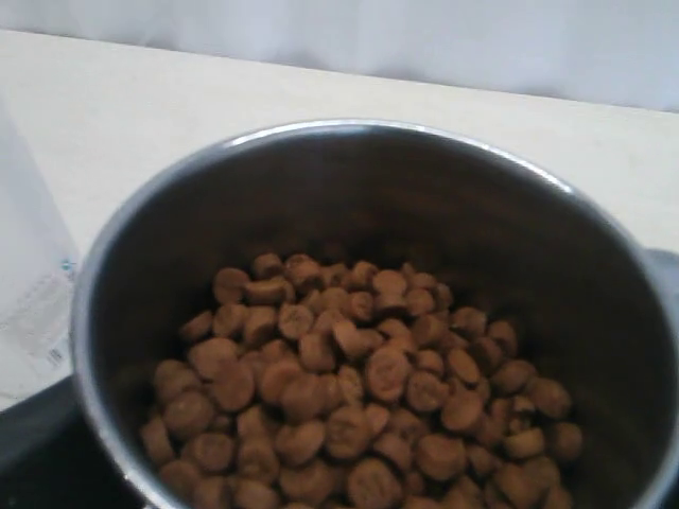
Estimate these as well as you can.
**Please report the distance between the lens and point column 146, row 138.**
39 cm

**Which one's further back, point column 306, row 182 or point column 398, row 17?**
point column 398, row 17

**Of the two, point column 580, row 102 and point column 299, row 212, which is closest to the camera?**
point column 299, row 212

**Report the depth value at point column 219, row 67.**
46 cm

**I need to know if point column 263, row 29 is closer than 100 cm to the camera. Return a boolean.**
true

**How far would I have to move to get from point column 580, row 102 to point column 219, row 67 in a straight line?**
31 cm

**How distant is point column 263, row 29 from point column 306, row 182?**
36 cm

